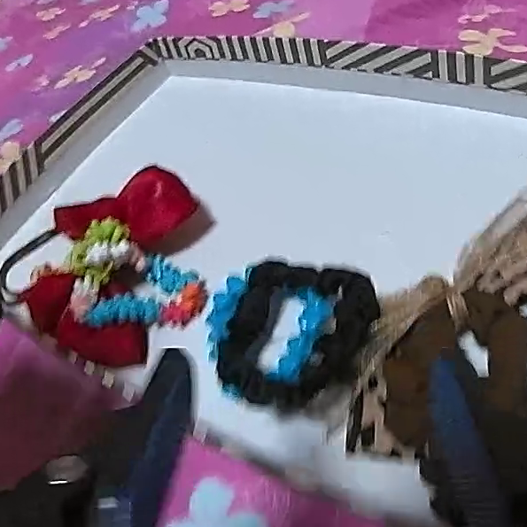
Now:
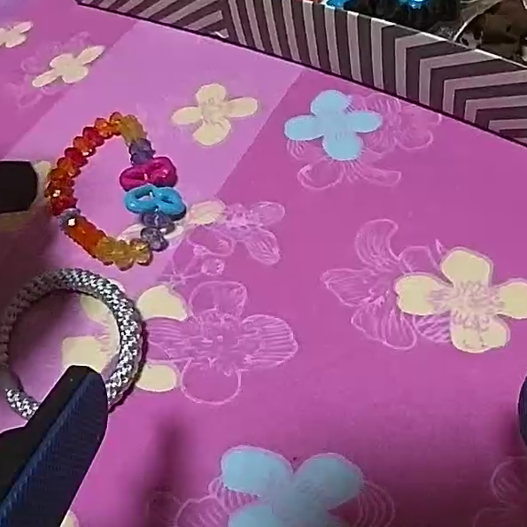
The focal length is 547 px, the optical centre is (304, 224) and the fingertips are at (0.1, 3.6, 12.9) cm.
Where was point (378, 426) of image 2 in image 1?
out of view
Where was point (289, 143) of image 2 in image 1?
out of view
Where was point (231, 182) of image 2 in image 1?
out of view
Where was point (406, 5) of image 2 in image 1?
[278, 379]
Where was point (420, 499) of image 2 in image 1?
out of view
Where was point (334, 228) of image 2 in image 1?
out of view
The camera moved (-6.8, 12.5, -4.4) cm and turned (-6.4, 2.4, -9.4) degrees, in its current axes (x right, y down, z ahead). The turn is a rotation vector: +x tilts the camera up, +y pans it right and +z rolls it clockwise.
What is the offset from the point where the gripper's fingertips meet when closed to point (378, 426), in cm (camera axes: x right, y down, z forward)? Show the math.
Match in image 1: out of view, so can't triangulate
Depth: about 14.4 cm
Right of the camera: about 2.1 cm
Down from the camera: about 5.6 cm
From the fingertips = (right, down, depth) - fingertips = (2.1, 5.6, 14.4) - (0.1, 3.6, 12.9) = (2.0, 2.0, 1.5) cm
Between the fingers? no
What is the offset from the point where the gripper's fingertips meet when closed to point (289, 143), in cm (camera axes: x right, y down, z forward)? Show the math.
Match in image 1: out of view, so can't triangulate
Depth: about 21.9 cm
Right of the camera = (x - centre x) * depth / focal length = (289 - 304) * 21.9 / 547 = -0.6 cm
Down from the camera = (y - centre y) * depth / focal length = (143 - 224) * 21.9 / 547 = -3.2 cm
From the fingertips = (right, down, depth) - fingertips = (-0.6, -3.2, 21.9) - (0.1, 3.6, 12.9) = (-0.7, -6.8, 9.0) cm
Between the fingers? no
